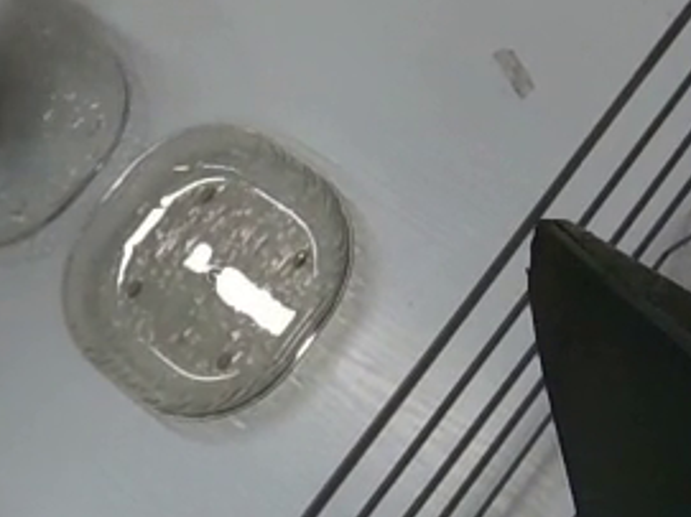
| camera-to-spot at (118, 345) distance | 514 mm |
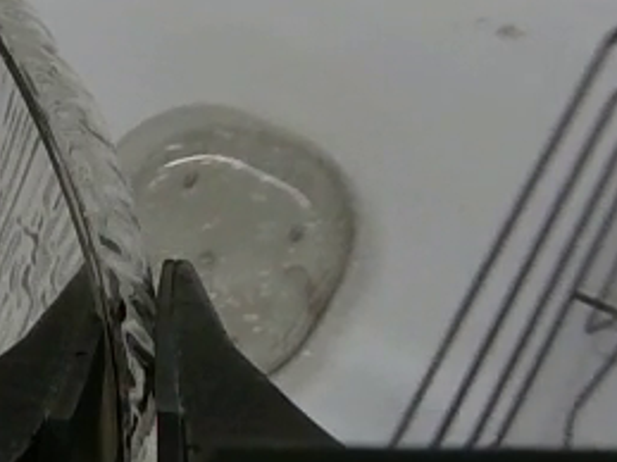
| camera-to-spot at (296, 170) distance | 477 mm |
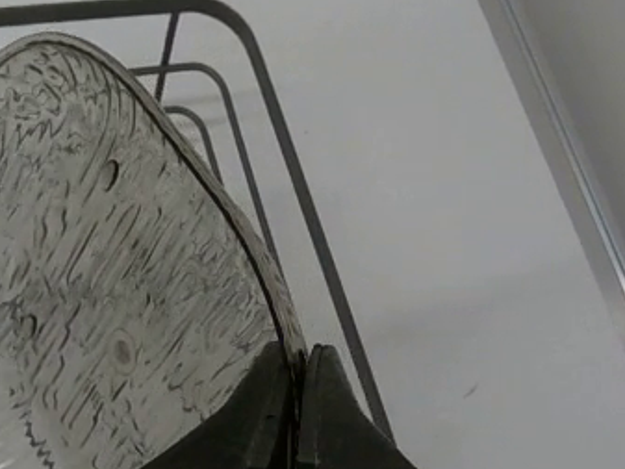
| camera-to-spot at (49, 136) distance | 176 mm |
